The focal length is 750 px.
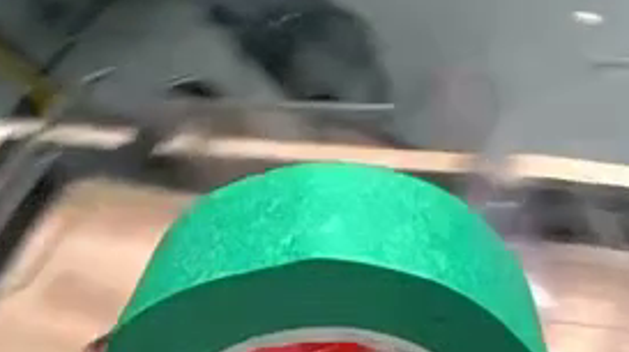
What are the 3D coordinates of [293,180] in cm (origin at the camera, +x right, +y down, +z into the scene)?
(-0.2, 0.1, 10.0)

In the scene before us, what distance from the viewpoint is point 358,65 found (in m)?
1.738

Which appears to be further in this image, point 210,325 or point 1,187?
point 1,187

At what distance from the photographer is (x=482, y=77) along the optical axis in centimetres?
172.0

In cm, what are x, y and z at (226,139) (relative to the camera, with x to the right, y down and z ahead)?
(-5.0, -2.1, 47.7)

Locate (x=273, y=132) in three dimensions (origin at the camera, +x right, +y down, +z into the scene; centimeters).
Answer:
(-2.2, -2.5, 46.2)

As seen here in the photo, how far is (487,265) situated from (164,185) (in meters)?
0.437

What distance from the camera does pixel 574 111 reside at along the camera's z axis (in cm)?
150.0

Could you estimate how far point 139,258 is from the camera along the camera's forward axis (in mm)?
481

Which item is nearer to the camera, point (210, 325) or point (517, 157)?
point (210, 325)

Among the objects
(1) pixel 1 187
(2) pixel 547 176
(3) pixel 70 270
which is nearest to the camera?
(2) pixel 547 176

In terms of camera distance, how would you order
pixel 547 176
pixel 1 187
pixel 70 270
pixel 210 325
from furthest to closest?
pixel 1 187
pixel 70 270
pixel 547 176
pixel 210 325

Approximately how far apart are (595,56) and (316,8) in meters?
0.604

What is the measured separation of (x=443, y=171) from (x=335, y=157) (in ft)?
0.253

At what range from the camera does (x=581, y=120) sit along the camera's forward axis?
4.840 feet

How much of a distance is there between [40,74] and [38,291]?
2244 millimetres

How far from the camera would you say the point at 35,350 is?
19.08 inches

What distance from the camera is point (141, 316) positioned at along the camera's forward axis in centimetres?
8.7

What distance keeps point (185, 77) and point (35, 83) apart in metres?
0.474

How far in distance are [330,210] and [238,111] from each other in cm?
40.5

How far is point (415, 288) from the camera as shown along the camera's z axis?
0.082m

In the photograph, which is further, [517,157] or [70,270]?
[70,270]

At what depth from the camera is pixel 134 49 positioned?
268.0 centimetres
